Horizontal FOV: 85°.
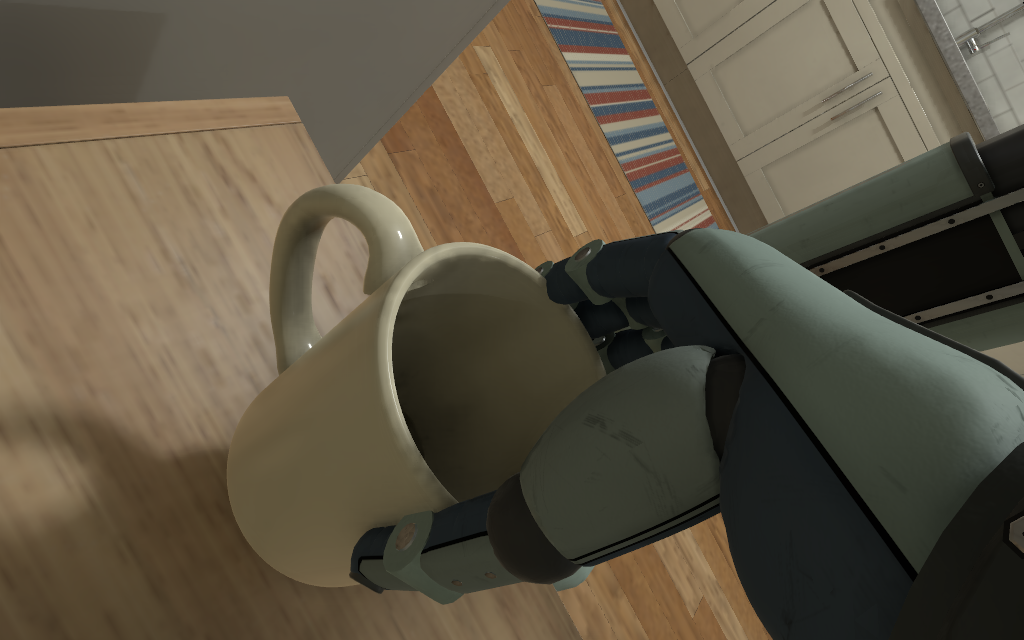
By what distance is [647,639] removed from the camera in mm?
1234

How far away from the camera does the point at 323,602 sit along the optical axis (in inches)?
8.79

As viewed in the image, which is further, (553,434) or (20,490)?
(20,490)

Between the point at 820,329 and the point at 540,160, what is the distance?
159.1 centimetres

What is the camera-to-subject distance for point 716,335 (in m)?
0.086

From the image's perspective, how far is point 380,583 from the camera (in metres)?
0.119

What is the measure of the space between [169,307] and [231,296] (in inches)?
0.96

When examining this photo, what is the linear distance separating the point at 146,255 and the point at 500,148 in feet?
4.387

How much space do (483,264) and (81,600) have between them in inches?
6.51

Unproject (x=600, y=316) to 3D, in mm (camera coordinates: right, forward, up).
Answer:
(27, 170, 1)

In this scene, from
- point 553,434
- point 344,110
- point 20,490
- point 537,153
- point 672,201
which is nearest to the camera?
point 553,434

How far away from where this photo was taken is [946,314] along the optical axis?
56.3 centimetres

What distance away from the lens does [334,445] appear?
0.406 ft

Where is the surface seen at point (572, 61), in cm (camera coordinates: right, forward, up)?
(21.0, 194.0, 89.8)

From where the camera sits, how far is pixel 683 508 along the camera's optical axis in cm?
7.8

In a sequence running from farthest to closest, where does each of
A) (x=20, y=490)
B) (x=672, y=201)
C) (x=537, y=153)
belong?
1. (x=672, y=201)
2. (x=537, y=153)
3. (x=20, y=490)

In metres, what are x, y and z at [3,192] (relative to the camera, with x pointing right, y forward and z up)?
(-0.180, 0.198, 0.045)

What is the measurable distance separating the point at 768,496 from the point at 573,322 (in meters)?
0.107

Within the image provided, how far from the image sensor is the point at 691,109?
2417mm

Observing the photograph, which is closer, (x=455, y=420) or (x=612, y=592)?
(x=455, y=420)

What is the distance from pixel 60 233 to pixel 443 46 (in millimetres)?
374

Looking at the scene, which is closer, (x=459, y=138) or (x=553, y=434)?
(x=553, y=434)

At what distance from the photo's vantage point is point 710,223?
2.298 m
